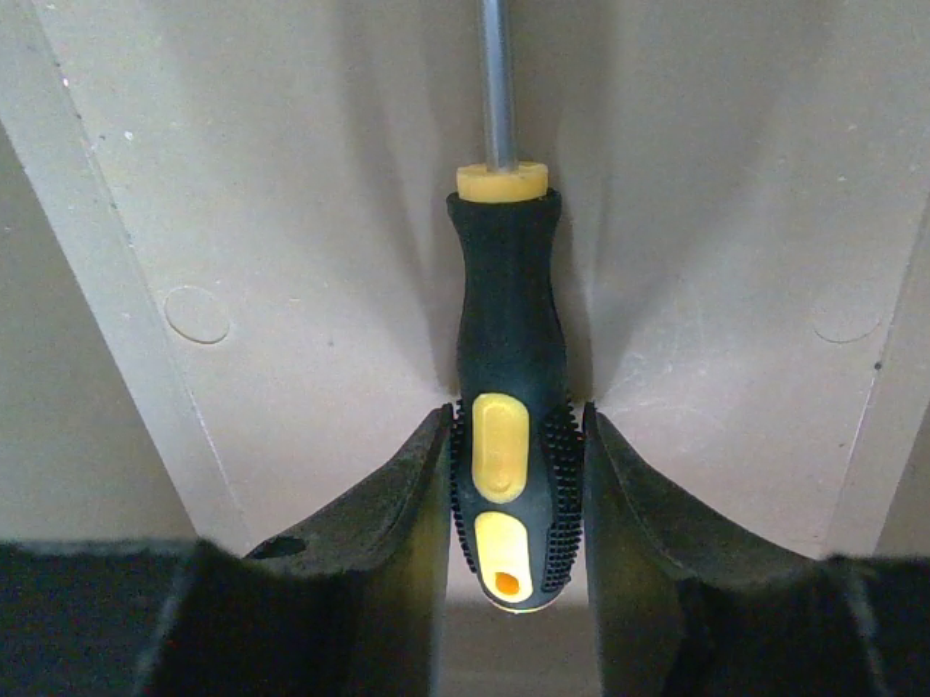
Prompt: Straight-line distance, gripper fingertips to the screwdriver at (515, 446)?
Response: 0.032 metres

